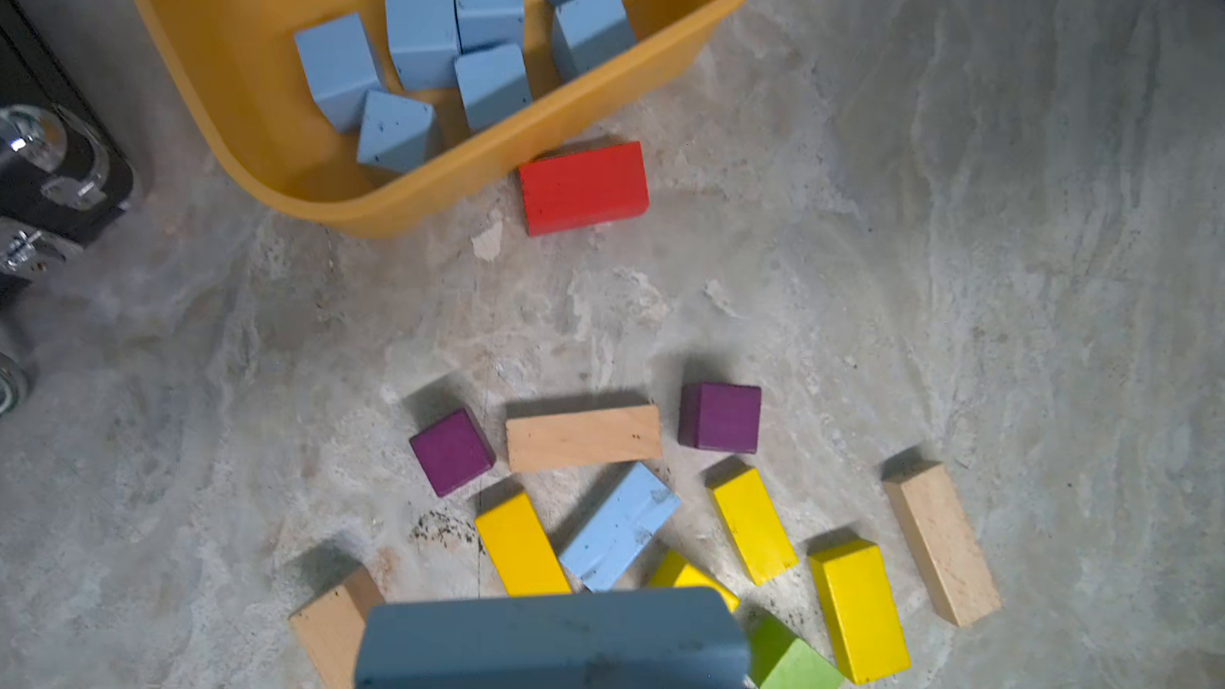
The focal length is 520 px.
In three-dimensional space, how far apart are the red wooden brick near [588, 188] and the light-blue building block near [337, 60], in cm? around 12.3 cm
Along its longest axis, how long is the red wooden brick near [588, 188], in cm? around 5.9 cm
Tell me the distance between the camera and the red wooden brick near [588, 188]. (in cm) around 24.9 cm
